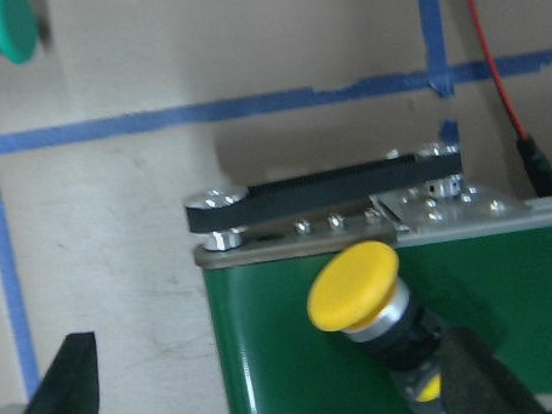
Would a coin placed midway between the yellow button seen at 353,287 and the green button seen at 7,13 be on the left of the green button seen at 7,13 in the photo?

no

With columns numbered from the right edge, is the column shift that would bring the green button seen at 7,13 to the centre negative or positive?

negative

